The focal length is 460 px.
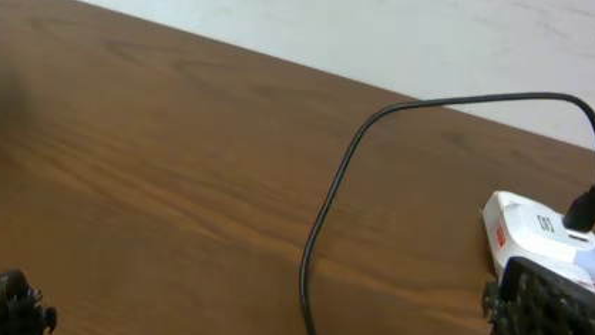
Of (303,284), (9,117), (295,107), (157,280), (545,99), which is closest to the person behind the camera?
(157,280)

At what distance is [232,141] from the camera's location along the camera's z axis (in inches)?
17.06

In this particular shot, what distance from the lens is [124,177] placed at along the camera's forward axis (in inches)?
14.17

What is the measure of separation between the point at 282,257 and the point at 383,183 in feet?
0.466

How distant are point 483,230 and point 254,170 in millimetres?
200

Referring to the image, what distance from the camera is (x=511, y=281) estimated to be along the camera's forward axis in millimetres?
94

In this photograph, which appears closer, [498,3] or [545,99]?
[498,3]

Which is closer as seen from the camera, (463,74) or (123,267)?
(123,267)

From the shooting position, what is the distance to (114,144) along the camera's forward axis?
39.0 cm

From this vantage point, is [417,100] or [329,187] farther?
[417,100]

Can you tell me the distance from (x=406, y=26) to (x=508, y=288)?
1.712 ft

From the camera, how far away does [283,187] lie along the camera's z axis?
1.295 feet

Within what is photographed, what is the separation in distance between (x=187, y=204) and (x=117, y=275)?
8.2 cm

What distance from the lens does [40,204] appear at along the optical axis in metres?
0.318

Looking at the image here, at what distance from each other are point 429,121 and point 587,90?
19.9cm

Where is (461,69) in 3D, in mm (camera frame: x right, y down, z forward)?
(203, -123, 589)

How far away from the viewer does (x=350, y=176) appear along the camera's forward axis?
0.429 m

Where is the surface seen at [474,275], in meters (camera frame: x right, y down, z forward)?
(0.130, 0.079, 0.360)

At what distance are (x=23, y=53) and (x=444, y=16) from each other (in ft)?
1.602

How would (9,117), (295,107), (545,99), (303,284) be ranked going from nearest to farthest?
(303,284) < (9,117) < (295,107) < (545,99)

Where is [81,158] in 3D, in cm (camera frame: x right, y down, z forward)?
(-17.8, -0.7, 36.6)

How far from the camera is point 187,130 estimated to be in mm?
430

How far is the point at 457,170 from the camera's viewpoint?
475mm
